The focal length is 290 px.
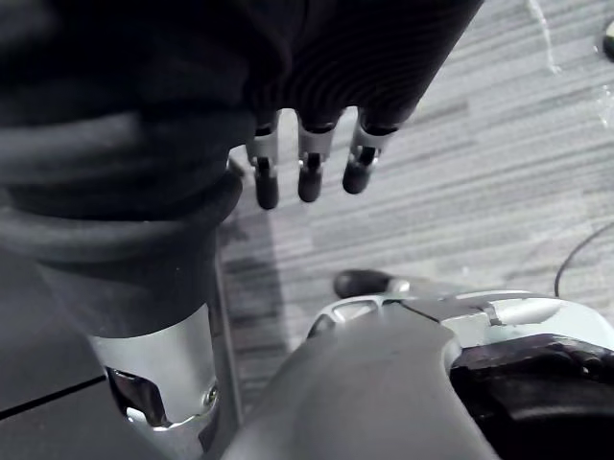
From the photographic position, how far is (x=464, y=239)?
0.525 metres

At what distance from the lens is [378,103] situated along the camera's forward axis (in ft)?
0.280

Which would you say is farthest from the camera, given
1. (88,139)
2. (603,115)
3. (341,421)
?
(603,115)

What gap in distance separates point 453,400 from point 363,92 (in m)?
0.085

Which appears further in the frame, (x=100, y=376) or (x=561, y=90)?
(x=561, y=90)

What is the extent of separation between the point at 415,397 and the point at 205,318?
0.052m

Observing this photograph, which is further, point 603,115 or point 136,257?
point 603,115

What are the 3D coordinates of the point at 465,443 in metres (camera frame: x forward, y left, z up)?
(0.070, -0.041, -0.049)

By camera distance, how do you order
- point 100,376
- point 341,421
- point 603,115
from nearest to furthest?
point 341,421 → point 100,376 → point 603,115

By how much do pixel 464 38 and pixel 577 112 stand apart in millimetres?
236

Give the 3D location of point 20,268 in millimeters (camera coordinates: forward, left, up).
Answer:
(196, 188, -19)

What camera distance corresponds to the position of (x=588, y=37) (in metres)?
0.480

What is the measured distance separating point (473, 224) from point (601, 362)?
47.8 centimetres

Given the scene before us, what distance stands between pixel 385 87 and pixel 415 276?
1.711 feet

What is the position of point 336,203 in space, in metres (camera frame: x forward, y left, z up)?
(0.604, -0.080, 0.078)

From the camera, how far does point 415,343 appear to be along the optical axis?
0.266 ft

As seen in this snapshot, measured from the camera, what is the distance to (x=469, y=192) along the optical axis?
0.527 meters

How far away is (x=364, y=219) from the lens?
22.99 inches

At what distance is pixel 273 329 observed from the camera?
2.085 feet

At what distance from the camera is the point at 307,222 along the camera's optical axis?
2.044 feet

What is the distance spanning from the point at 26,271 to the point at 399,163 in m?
0.561

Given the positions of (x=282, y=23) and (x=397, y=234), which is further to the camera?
(x=397, y=234)

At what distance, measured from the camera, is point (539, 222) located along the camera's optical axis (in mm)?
491
